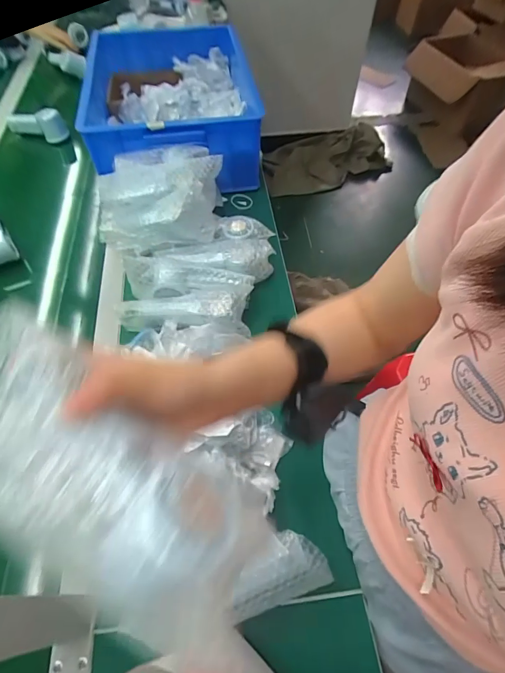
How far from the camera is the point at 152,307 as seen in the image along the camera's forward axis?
1.881 feet

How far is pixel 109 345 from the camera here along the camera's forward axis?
0.565 meters

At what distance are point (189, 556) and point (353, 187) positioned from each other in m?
2.321

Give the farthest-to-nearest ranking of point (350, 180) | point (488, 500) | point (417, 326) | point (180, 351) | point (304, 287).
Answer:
point (350, 180), point (304, 287), point (180, 351), point (417, 326), point (488, 500)

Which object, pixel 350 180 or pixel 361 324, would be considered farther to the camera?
pixel 350 180

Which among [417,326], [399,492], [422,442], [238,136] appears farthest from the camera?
[238,136]

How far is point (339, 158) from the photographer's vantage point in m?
2.188

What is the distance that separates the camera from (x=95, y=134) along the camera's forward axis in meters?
0.652

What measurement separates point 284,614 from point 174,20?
1.400 metres

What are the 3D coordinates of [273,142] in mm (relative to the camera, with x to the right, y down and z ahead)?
(134, -1214, 2333)

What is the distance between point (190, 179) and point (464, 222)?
1.697 ft

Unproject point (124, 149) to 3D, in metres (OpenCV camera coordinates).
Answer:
(-0.231, -0.337, 0.672)

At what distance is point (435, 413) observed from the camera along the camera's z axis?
0.705ft

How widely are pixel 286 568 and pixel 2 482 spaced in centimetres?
30.6

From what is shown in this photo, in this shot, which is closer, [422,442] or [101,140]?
[422,442]

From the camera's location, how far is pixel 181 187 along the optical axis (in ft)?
2.042

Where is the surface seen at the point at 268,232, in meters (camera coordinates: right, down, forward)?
(0.029, -0.187, 0.668)

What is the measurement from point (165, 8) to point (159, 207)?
2.875ft

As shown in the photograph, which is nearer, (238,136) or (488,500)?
(488,500)

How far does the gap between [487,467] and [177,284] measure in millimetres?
484

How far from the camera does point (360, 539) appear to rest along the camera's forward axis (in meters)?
0.378

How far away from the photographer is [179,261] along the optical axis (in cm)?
60.3

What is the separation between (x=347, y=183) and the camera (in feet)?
7.166
